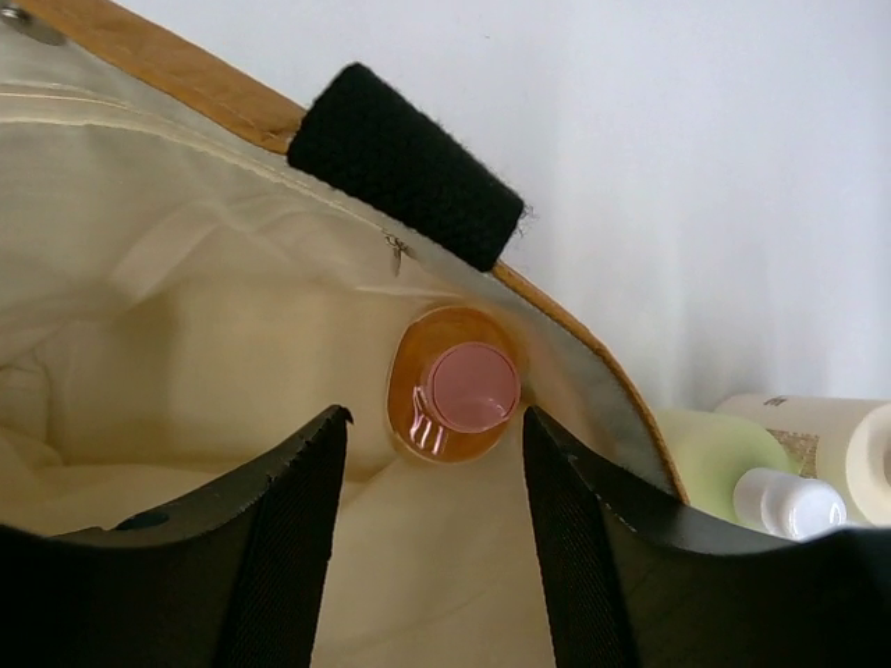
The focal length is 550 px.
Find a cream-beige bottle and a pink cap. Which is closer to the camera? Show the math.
Cream-beige bottle: pixel (815, 425), depth ≈ 30.5 cm
Pink cap: pixel (455, 386), depth ≈ 17.8 cm
Compare the depths: 17.8 < 30.5
Closer: pink cap
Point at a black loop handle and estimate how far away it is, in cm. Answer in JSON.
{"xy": [408, 163], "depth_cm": 8.0}
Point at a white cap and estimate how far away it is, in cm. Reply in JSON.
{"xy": [791, 504], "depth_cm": 23.1}
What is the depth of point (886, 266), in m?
0.434
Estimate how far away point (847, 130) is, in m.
0.438
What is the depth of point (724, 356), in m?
0.409
